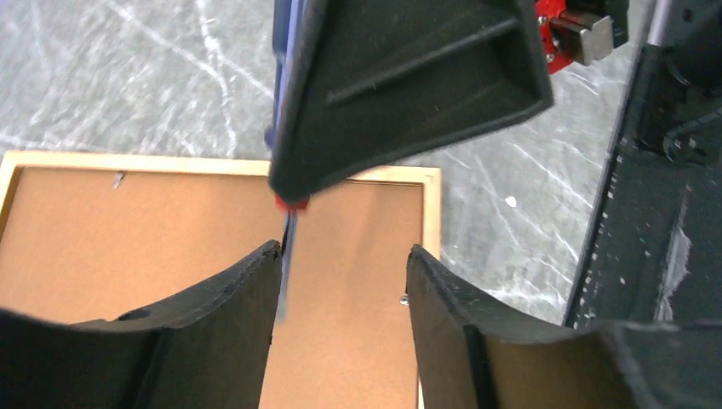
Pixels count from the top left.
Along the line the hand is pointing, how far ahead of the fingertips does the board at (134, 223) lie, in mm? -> Estimated 127 mm.
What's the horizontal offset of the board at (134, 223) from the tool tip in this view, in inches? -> Estimate: 8.4 in left.
